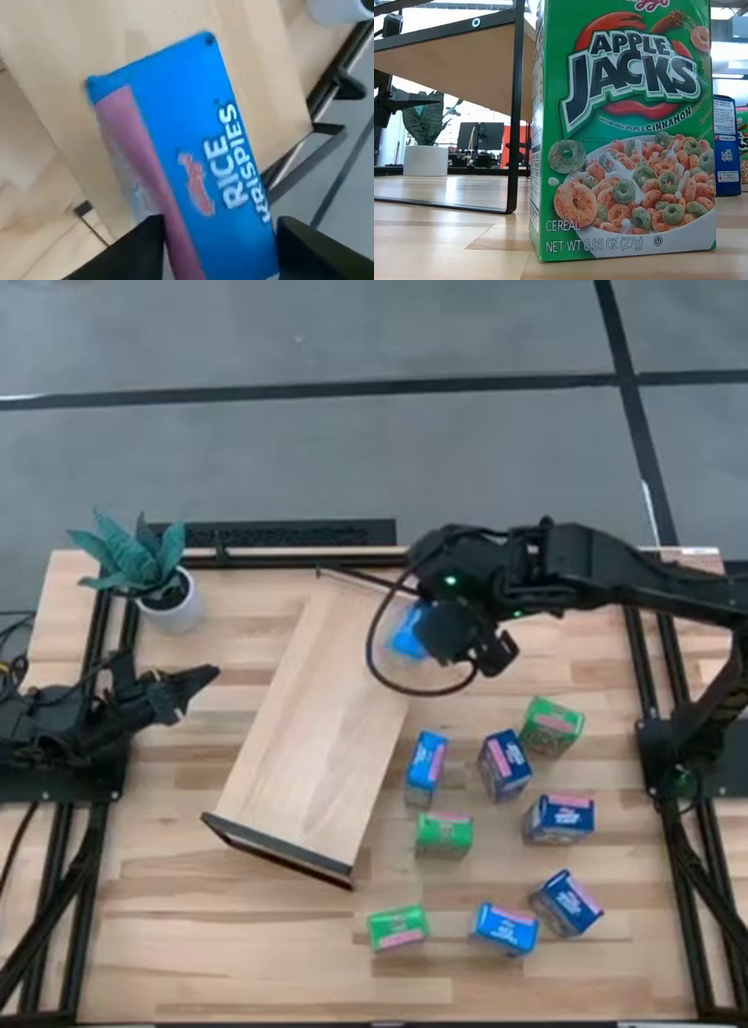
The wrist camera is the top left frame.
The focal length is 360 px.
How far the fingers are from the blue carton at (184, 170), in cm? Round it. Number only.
3
